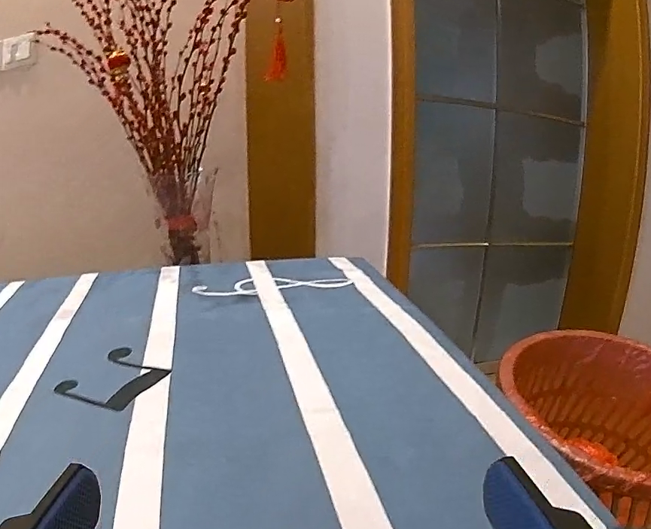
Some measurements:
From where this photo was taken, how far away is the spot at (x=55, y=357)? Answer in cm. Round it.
It's about 40 cm away.
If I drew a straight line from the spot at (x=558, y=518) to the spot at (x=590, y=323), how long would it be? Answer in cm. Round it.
Best guess: 186 cm.
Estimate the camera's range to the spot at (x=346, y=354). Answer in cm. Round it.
Somewhere near 43 cm.
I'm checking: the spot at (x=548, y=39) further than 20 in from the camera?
yep
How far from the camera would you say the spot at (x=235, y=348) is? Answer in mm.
The depth is 434 mm.
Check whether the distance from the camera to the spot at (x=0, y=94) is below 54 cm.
nope
